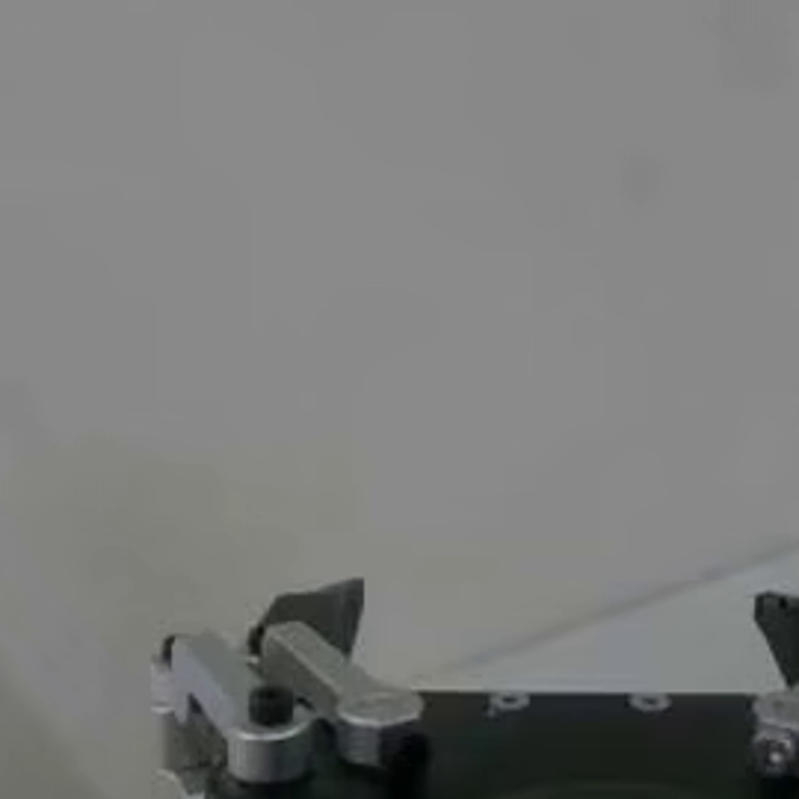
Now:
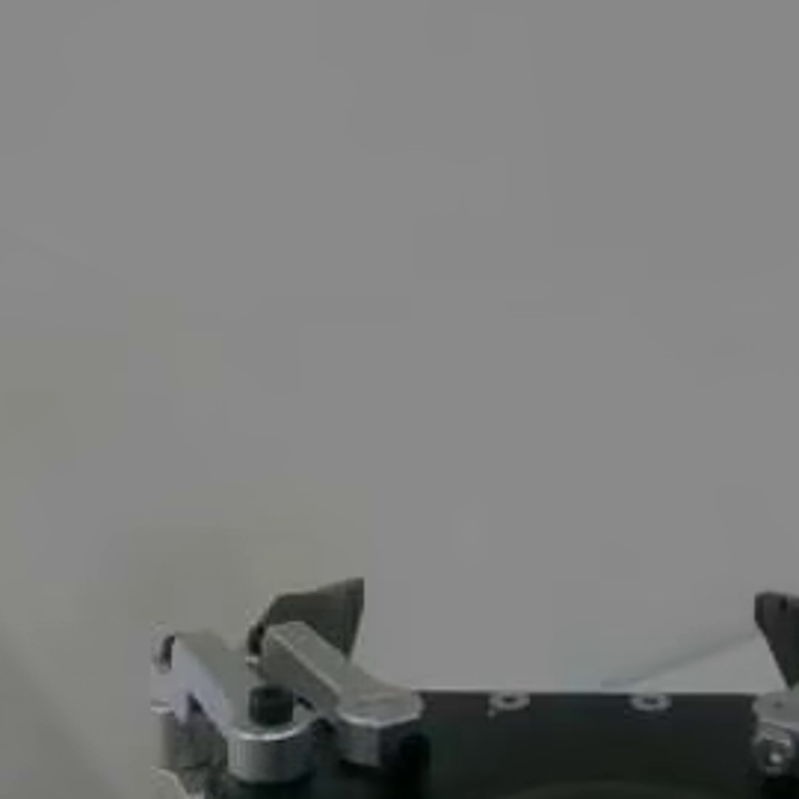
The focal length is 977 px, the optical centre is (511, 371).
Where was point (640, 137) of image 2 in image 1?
[596, 70]
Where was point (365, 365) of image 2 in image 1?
[310, 299]
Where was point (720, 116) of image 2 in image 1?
[678, 51]
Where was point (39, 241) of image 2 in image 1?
out of view
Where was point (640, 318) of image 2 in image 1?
[592, 257]
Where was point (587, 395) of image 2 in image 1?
[537, 334]
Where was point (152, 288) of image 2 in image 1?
[89, 214]
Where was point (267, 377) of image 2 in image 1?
[209, 309]
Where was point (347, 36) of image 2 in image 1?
out of view
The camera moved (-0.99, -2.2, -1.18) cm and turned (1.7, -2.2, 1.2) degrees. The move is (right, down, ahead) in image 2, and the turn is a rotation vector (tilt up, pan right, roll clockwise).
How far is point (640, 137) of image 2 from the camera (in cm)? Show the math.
Match in image 1: (596, 70)
Lens distortion: small
Corrected for the turn = (596, 70) rotated by (-1.7, 2.2, -1.2) degrees = (627, 98)
Disparity in y = 98 − 137 = -39 px
Pixels from centre = 98 − 371 = -273 px
Depth = (focal length × move down − pixels from centre × move ahead) ÷ disparity = (977 × (-2.2) − (-273) × (-1.18)) ÷ (-39) = (-2149.4 − 322.14) ÷ (-39) = -2471.54 ÷ (-39) = 63.4 cm
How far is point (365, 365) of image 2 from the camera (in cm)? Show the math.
Match in image 1: (310, 299)
Lens distortion: small
Corrected for the turn = (310, 299) rotated by (-1.7, 2.2, -1.2) degrees = (348, 332)
Disparity in y = 332 − 365 = -33 px
Pixels from centre = 332 − 371 = -39 px
Depth = (focal length × move down − pixels from centre × move ahead) ÷ disparity = (977 × (-2.2) − (-39) × (-1.18)) ÷ (-33) = (-2149.4 − 46.02) ÷ (-33) = -2195.42 ÷ (-33) = 66.5 cm
